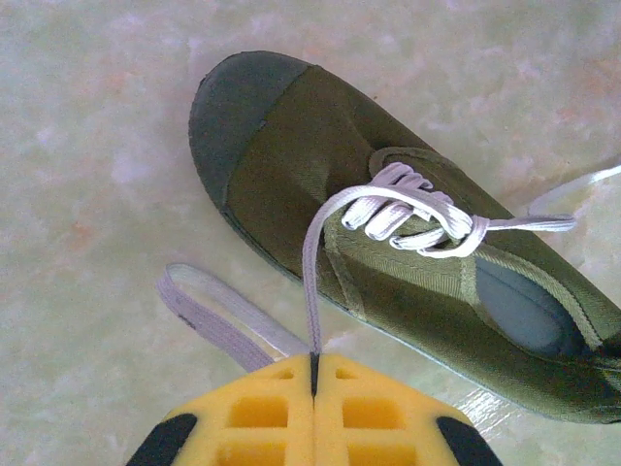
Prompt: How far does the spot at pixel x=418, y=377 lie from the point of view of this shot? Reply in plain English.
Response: It's roughly 21.3 centimeters from the lens.

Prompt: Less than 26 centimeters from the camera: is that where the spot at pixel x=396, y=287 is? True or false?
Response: True

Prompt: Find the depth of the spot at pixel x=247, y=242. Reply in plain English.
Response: Roughly 18.2 centimeters.

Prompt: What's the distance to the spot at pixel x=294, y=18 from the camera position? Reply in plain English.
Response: Around 23.7 centimeters.

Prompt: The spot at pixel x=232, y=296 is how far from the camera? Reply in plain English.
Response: It's roughly 20.7 centimeters from the lens.

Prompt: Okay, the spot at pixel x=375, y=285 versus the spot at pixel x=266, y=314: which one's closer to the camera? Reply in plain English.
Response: The spot at pixel x=375, y=285 is closest.

